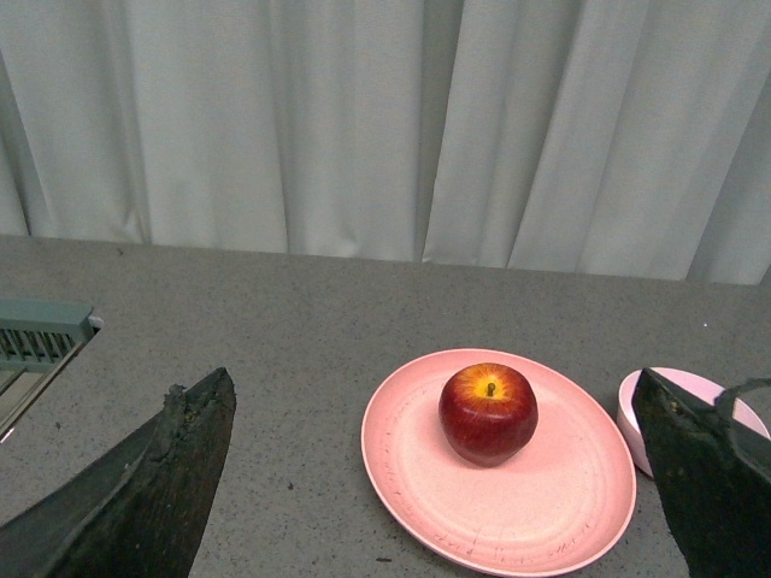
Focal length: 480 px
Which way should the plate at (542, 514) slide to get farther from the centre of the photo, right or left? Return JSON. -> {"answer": "right"}
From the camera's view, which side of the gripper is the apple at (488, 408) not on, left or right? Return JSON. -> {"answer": "left"}
